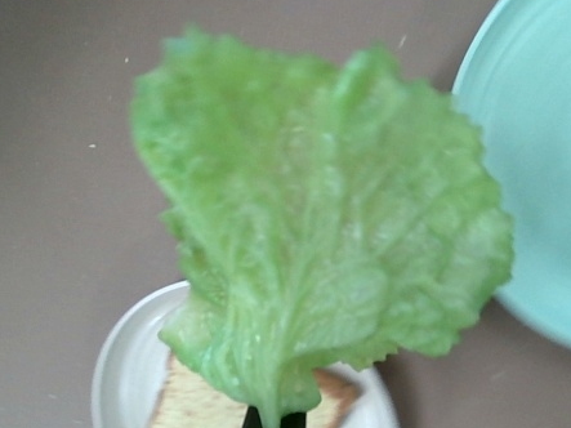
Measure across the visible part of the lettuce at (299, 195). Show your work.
True size ≈ 12.4 cm
Endpoints: (218, 36), (382, 357)
Size in pixels = √((382 - 218)² + (357 - 36)²) = 360 px
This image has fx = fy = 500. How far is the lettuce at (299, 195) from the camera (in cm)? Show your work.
Distance = focal length × true size / size in pixels = 500 × 12.4 / 360 = 17.2 cm
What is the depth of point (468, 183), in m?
0.167
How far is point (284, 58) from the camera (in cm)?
17.1
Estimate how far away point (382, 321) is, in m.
0.171
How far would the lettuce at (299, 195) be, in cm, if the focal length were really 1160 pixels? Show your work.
Distance = focal length × true size / size in pixels = 1160 × 12.4 / 360 = 40.0 cm
